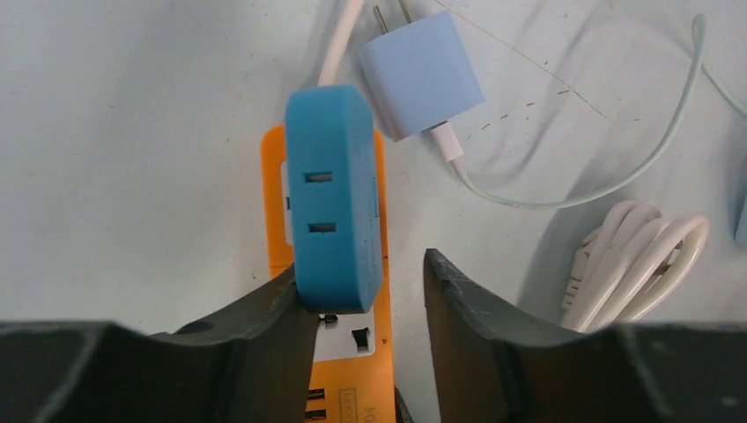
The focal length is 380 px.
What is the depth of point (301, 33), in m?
0.17
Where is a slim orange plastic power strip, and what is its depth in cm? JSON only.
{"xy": [353, 379], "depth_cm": 16.0}
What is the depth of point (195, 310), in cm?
17.9
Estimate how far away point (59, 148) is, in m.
0.16
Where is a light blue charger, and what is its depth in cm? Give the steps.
Location: (330, 149)
Endpoints: (326, 87), (341, 313)
Apparent size = sqrt((341 - 326)**2 + (313 - 87)**2) = 226 px
Real size ~ 6.1 cm
Depth = focal length * real size / apparent size = 380 * 6.1 / 226 = 10.3 cm
